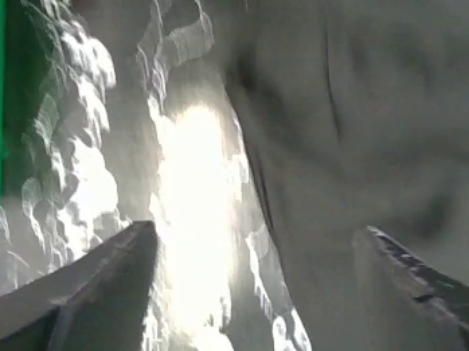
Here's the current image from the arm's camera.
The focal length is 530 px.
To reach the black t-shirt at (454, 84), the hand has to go right.
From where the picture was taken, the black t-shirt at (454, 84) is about 0.312 m away.
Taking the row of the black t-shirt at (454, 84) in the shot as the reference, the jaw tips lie below it.
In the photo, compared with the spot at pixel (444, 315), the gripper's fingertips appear higher.
